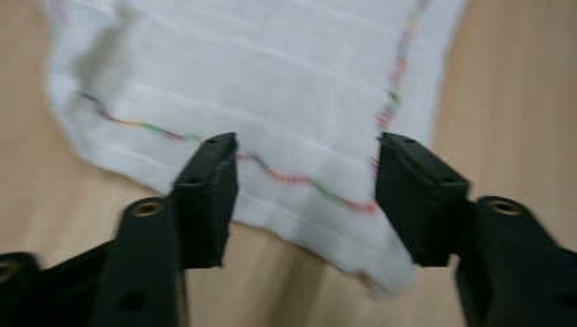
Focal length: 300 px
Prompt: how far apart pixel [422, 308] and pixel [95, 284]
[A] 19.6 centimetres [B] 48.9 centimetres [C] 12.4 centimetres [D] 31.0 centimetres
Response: [C]

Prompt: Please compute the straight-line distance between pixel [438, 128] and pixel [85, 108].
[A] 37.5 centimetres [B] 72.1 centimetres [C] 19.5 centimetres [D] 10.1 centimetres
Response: [C]

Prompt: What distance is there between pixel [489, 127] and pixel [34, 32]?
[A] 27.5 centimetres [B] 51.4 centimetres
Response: [A]

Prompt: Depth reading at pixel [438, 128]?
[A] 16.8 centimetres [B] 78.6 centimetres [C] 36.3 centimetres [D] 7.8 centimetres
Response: [A]

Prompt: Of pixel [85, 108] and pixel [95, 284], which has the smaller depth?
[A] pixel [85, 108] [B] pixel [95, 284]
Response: [B]

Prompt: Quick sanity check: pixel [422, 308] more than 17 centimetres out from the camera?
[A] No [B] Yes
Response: [A]

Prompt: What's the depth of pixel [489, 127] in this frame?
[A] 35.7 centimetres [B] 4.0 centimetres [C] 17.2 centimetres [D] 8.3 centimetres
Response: [C]

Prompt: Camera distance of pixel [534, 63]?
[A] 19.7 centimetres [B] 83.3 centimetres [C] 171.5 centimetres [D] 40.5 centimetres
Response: [A]

